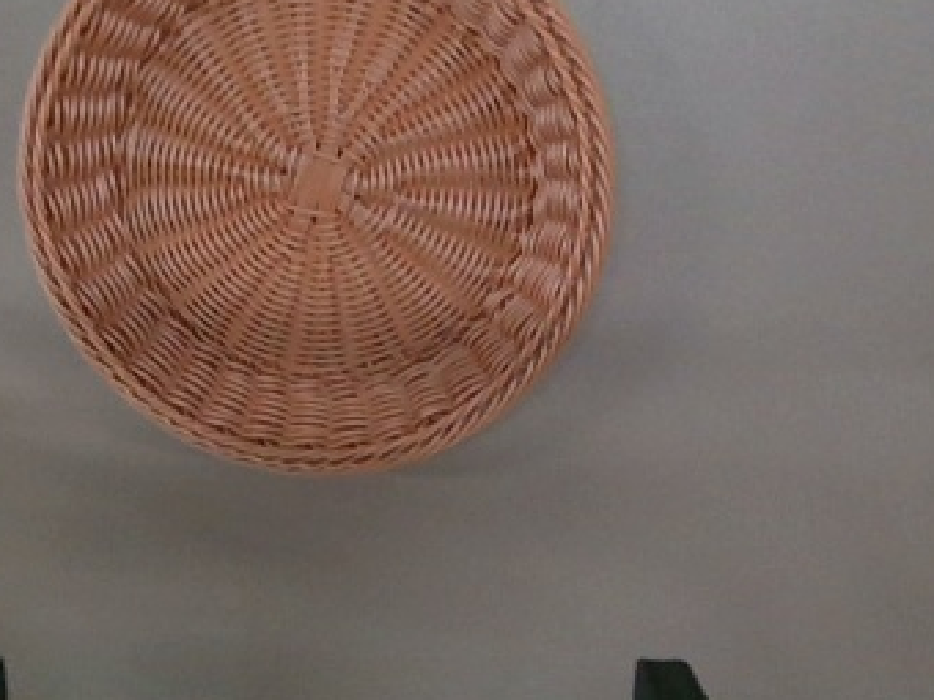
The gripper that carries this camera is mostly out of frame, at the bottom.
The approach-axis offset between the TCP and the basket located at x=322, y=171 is 420 mm.
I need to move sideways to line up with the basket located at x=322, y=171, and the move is 31 mm left.
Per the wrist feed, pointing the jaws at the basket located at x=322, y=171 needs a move up.
